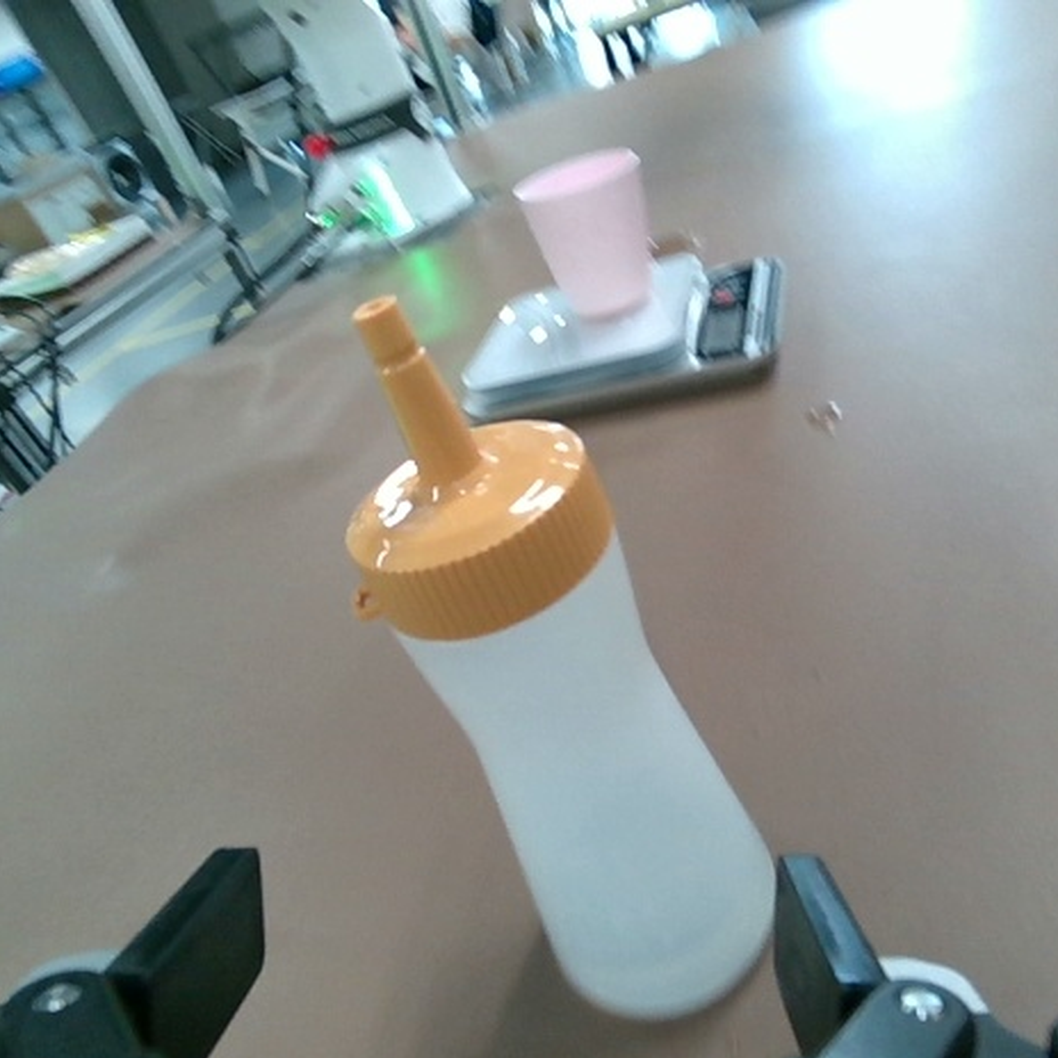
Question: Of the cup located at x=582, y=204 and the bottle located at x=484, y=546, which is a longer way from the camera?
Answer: The cup

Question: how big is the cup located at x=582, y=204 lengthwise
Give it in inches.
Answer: 4.1 in

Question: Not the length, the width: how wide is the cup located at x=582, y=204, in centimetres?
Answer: 6.7 cm

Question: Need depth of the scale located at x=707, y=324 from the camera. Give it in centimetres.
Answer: 54.5 cm

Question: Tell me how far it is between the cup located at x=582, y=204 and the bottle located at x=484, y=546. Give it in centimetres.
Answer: 40.7 cm

